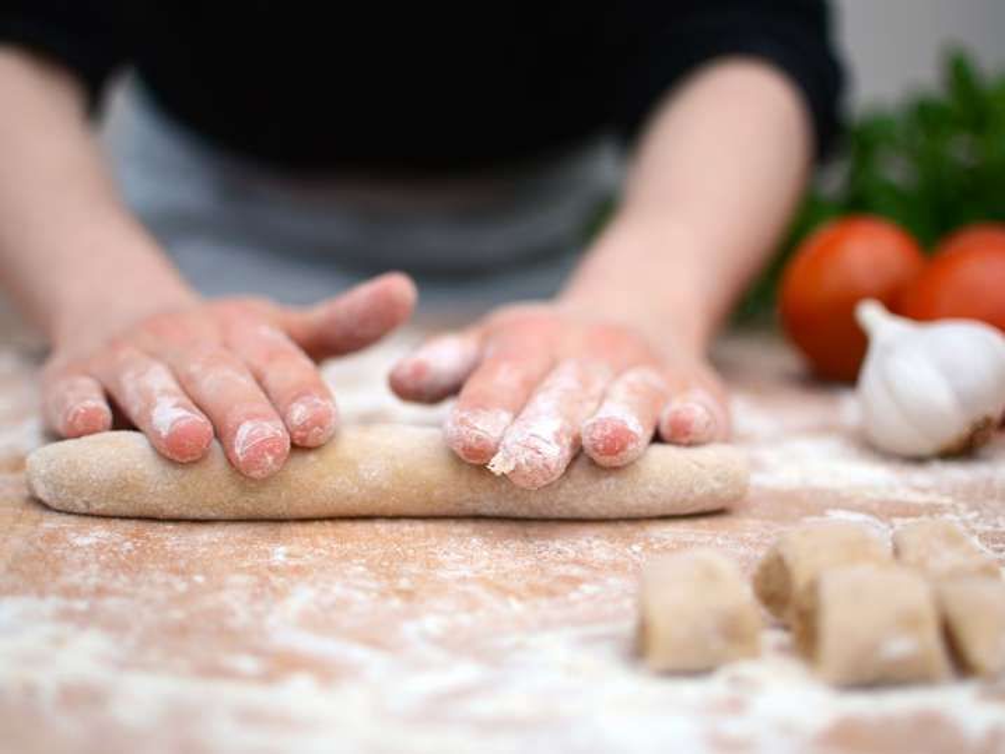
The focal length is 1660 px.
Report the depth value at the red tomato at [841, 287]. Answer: The red tomato at [841, 287] sits 781 mm from the camera.
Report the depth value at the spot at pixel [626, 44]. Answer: The spot at pixel [626, 44] sits 909 mm from the camera.
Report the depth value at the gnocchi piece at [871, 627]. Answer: The gnocchi piece at [871, 627] sits 486 mm from the camera.
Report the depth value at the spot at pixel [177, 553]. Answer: The spot at pixel [177, 553] sits 567 mm from the camera.
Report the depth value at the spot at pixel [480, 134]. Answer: The spot at pixel [480, 134] sits 946 mm from the camera.
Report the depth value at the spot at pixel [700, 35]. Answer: The spot at pixel [700, 35] sits 864 mm from the camera.
